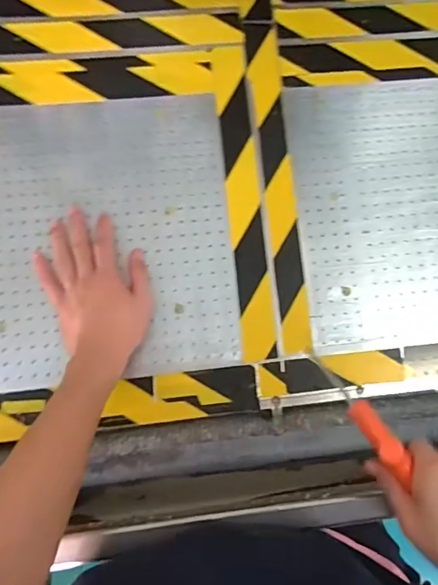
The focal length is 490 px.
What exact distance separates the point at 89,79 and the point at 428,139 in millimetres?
419

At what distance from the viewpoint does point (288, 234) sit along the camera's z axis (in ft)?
1.914

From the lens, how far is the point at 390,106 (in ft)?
2.001

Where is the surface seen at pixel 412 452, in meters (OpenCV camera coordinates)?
(0.165, 0.137, 0.392)

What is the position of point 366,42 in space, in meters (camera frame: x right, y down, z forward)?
(0.188, -0.312, 0.624)

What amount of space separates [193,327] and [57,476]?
0.216m

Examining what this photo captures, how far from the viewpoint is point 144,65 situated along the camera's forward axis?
0.627m

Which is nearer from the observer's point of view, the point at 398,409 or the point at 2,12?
the point at 398,409

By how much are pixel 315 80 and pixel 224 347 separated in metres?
0.352

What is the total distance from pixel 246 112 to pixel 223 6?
14.1cm

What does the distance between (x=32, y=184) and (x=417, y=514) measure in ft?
1.748

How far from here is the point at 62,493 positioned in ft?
1.369

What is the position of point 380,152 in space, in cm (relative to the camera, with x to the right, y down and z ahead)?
(20.0, -17.1, 60.1)

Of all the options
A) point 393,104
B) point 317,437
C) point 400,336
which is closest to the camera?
point 400,336

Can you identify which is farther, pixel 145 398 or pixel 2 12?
pixel 2 12

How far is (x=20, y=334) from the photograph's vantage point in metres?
0.574

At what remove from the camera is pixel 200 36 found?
2.061 ft

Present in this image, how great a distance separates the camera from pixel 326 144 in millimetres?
605

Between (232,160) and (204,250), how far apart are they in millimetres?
114

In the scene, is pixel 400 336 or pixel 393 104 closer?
pixel 400 336

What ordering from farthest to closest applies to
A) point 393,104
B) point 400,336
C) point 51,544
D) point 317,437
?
point 317,437, point 393,104, point 400,336, point 51,544

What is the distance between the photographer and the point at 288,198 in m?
0.592

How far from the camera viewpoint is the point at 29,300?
1.905 feet
